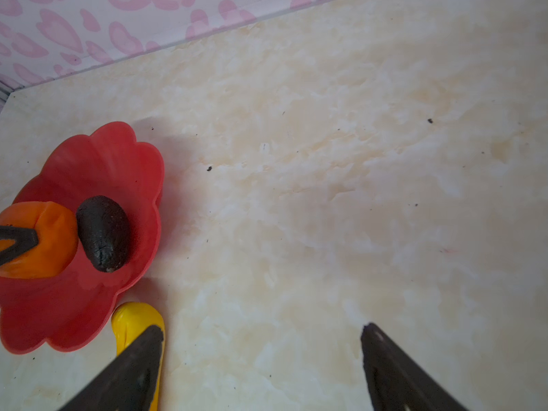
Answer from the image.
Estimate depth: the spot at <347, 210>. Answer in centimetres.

23.3 cm

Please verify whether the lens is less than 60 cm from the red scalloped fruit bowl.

yes

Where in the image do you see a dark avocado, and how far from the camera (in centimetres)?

<104, 233>, 24.4 cm

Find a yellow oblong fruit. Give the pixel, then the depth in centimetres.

<135, 317>, 20.8 cm

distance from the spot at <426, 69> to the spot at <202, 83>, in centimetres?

28.9 cm

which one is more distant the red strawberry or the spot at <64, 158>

not in this picture

